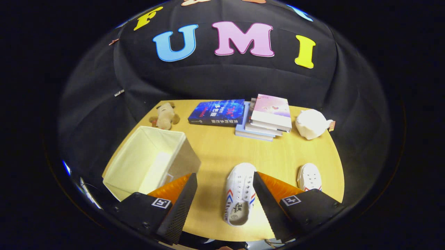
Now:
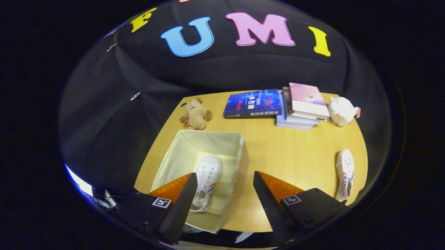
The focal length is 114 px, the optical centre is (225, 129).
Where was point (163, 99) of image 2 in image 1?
[143, 100]
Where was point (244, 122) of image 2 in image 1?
[205, 128]
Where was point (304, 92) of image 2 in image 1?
[270, 103]
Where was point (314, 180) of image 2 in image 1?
hidden
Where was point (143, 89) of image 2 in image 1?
[127, 87]
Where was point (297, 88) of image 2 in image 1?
[264, 99]
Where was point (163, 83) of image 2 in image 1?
[145, 84]
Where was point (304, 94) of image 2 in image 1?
[270, 105]
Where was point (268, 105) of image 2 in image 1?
[229, 114]
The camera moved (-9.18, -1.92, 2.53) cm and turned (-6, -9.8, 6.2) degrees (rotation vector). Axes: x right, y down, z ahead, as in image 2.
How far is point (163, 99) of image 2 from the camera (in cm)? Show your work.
Match in image 1: (143, 100)
Lens distortion: too large to triangulate
Depth ≈ 88.7 cm
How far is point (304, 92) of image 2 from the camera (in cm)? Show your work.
Match in image 1: (270, 103)
Lens distortion: too large to triangulate
Depth ≈ 42.0 cm
